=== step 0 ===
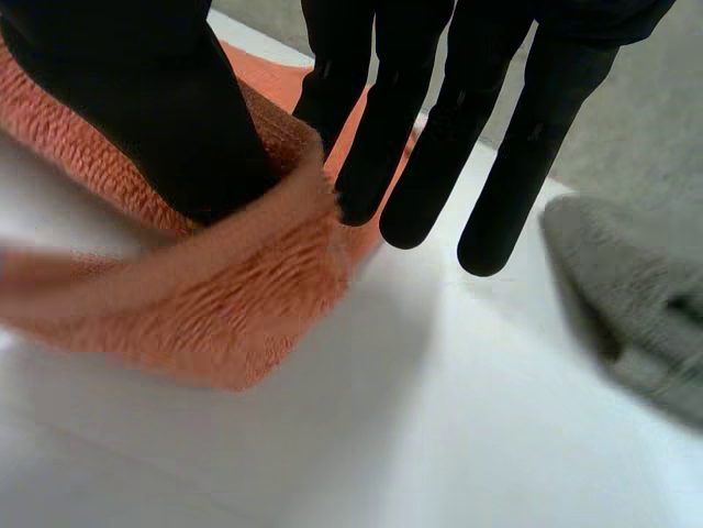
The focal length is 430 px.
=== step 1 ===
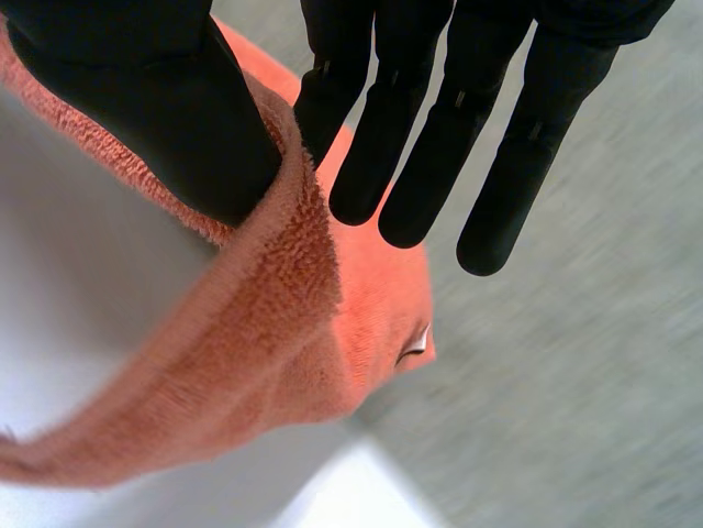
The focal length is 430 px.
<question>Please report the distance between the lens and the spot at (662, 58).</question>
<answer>447mm</answer>
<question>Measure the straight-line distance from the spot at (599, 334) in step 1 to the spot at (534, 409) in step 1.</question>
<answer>109mm</answer>
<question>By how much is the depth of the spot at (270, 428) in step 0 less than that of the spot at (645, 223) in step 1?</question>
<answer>291mm</answer>
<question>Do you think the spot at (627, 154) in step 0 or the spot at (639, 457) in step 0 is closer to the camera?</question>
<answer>the spot at (639, 457) in step 0</answer>
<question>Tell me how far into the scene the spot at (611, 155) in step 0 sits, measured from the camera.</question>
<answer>553mm</answer>
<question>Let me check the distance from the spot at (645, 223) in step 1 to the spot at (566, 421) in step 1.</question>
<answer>228mm</answer>
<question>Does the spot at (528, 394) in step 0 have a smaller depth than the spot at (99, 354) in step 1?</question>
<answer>yes</answer>
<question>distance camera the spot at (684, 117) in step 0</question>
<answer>513mm</answer>
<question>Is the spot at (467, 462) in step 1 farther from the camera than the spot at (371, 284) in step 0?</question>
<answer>yes</answer>
